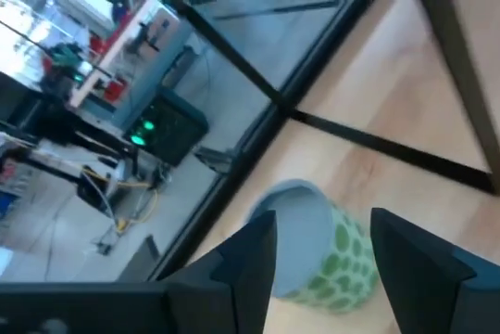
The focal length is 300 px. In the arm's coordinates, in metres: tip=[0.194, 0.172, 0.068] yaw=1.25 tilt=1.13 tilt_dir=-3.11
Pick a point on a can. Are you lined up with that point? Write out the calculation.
Can: pixel (318, 250)
Where the gripper would land if it went straight down: (407, 285)
Error right in the image ≈ -0.021 m
Error up in the image ≈ 0.006 m
Image right, in the arm's axes = (cos(yaw), sin(yaw)) = (cos(1.25), sin(1.25)) = (0.315, 0.949)
Image up, in the arm's axes = (-sin(yaw), cos(yaw)) = (-0.949, 0.315)
Move = error right * image right + error up * image up = -0.021 * (0.315, 0.949) + 0.006 * (-0.949, 0.315) = (-0.012, -0.018) m
Target = tip + move = (0.194, 0.172) + (-0.012, -0.018) = (0.182, 0.154) m
Length of the move = sqrt((-0.012)^2 + (-0.018)^2) = 0.022 m
Lined up (within 0.02 m)? 0.022 >= 0.02, so no
